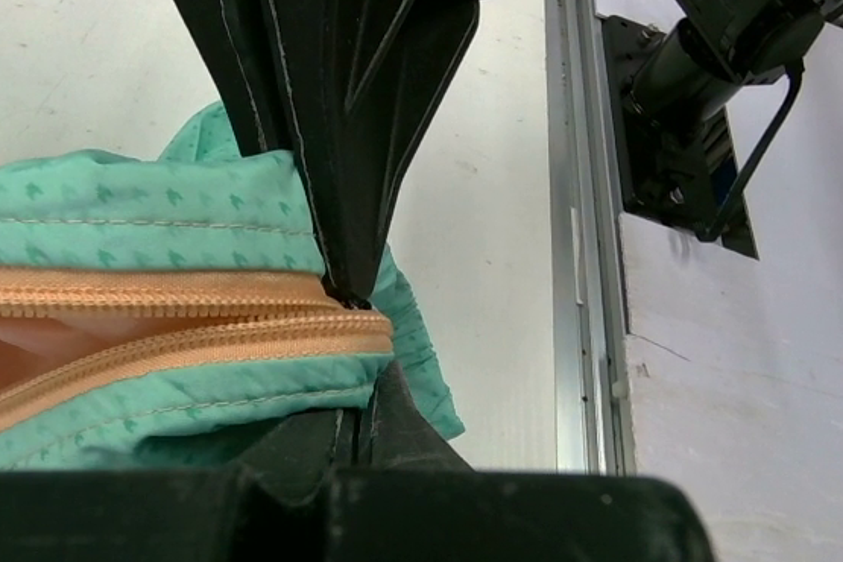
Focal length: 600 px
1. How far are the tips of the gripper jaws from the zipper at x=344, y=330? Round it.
~5cm
